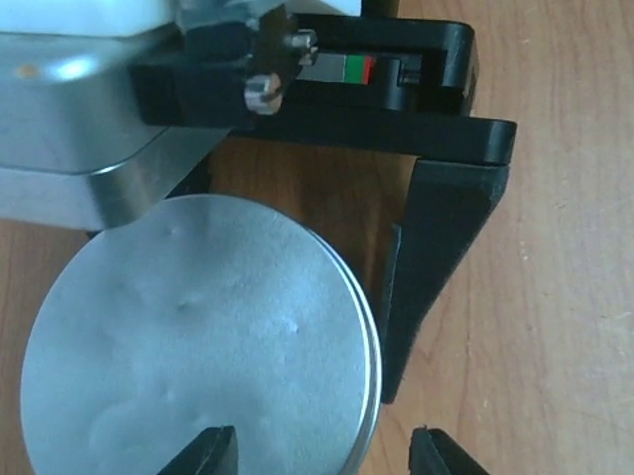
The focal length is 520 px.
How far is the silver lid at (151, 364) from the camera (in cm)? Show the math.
Physical size ≈ 7.7 cm
Edge pixels: (28, 345), (377, 401)
Apparent size = sqrt((377 - 28)^2 + (401 - 345)^2) = 353 px
Depth = focal length * physical size / apparent size = 520 * 7.7 / 353 = 11.3 cm
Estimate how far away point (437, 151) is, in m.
0.113
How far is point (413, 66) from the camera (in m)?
0.115
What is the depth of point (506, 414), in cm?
16.6
